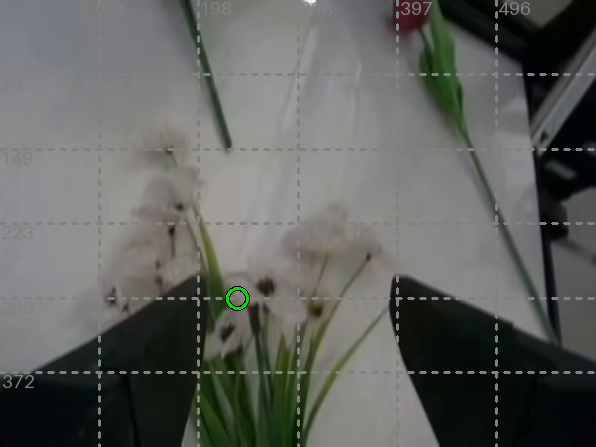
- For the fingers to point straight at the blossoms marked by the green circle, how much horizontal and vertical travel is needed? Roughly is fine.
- left: 2 cm, then down: 5 cm
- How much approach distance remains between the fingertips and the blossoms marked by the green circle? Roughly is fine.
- approx. 8 cm
